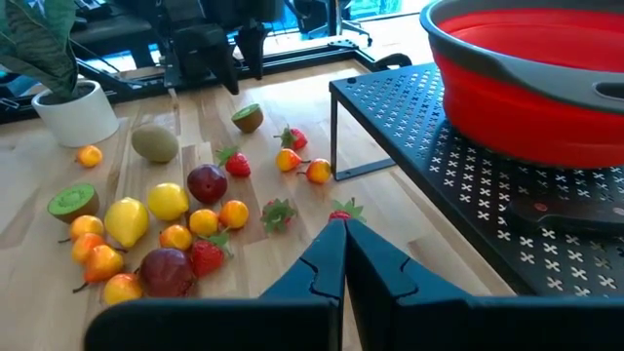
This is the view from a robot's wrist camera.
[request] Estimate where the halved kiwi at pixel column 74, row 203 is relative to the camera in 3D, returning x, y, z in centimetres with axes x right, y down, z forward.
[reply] (-28.4, 3.2, 36.4)
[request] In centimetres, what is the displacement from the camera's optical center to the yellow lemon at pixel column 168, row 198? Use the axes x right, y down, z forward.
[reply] (-17.2, 2.6, 36.0)
